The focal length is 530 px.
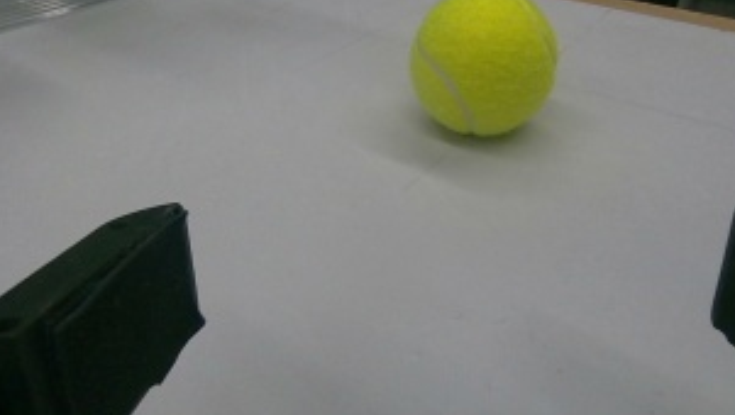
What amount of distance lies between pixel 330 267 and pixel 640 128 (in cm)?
17.5

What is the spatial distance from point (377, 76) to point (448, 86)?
0.310 feet

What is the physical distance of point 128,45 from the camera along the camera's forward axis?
350 mm

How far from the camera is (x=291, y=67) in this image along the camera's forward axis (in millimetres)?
320

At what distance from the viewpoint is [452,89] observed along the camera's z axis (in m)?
0.218

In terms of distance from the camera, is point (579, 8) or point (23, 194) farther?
point (579, 8)

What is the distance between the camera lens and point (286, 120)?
0.270m

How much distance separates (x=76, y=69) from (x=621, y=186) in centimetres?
30.5

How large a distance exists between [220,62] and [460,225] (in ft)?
0.656

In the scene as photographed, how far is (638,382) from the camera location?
14.7cm

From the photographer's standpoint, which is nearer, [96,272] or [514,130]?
[96,272]

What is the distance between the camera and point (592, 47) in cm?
33.5

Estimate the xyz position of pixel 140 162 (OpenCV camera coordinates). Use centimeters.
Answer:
(-10.0, -2.0, 24.5)

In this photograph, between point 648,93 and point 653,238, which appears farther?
point 648,93

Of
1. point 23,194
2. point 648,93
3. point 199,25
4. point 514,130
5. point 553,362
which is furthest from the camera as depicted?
point 199,25

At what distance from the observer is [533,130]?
0.257 meters

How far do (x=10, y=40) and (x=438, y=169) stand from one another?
30.4 cm

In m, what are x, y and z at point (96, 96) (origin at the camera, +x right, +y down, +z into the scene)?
(-0.144, -0.059, 0.295)

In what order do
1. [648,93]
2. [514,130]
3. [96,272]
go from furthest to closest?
[648,93]
[514,130]
[96,272]

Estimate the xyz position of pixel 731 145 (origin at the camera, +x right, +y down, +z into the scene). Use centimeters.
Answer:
(17.5, -3.0, 24.1)

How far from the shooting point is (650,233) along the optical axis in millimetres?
196

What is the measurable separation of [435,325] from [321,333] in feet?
0.118

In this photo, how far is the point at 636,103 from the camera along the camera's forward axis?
27.4 cm
